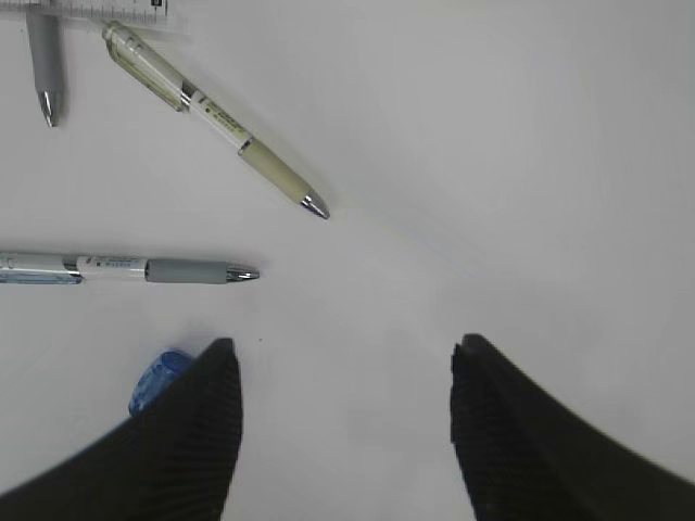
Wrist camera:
Prompt: Am I, at my fingertips, closer than 0.09 m to the beige pen at <218, 118>? Answer yes or no.
Response: No.

